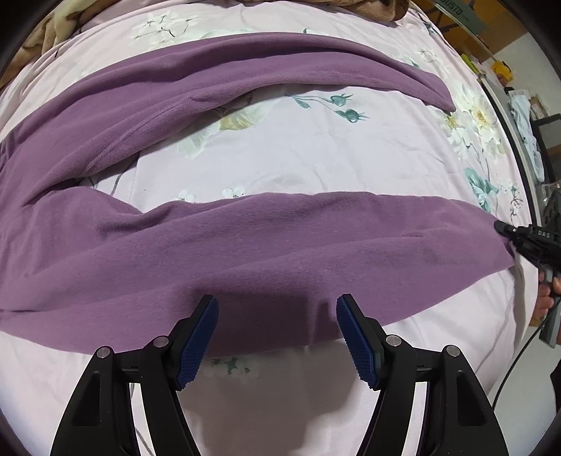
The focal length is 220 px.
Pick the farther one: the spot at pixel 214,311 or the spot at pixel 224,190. the spot at pixel 224,190
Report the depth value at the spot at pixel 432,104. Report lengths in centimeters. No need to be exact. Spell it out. twenty-three centimetres
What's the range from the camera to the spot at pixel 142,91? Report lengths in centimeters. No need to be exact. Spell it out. sixteen centimetres
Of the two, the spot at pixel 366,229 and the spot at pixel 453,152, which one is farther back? the spot at pixel 453,152
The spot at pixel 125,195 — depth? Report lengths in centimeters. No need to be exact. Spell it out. fifteen centimetres
